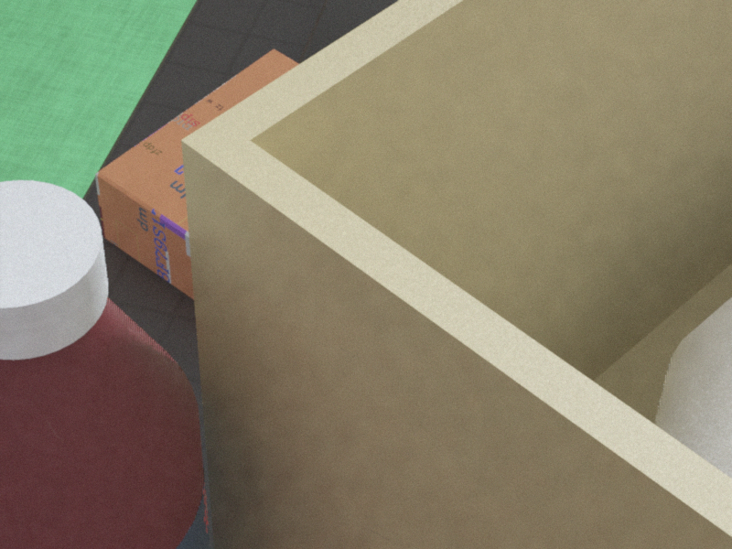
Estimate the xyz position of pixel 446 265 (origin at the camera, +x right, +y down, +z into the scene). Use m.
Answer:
(0.017, -0.002, 0.411)

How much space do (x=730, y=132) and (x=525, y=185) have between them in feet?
0.309

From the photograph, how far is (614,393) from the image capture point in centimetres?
50.8

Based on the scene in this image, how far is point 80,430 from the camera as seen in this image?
32.9 cm

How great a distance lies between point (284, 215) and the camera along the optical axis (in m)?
0.318

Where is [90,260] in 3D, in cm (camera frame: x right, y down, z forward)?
(-4.6, -0.2, 31.5)

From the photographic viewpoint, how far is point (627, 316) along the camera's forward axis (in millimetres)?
505

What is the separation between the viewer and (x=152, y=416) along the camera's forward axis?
34.0 centimetres

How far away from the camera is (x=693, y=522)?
0.914 feet

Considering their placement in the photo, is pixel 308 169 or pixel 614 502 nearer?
pixel 614 502

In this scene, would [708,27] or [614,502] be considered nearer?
[614,502]

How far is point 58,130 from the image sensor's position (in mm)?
1853

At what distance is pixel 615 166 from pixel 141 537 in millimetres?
163

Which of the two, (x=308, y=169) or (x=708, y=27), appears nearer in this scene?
(x=308, y=169)

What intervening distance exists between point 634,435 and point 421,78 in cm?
10.2

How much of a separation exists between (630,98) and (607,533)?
0.161 m

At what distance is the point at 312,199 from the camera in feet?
1.050

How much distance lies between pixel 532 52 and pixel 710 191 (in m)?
0.129

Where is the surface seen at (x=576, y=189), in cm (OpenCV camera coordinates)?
(4.9, -2.0, 44.0)

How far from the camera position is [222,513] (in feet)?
1.332

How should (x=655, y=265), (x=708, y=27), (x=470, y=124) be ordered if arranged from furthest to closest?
(x=655, y=265) > (x=708, y=27) > (x=470, y=124)

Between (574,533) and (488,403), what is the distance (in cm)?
2.6

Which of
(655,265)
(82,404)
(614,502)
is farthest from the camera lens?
(655,265)
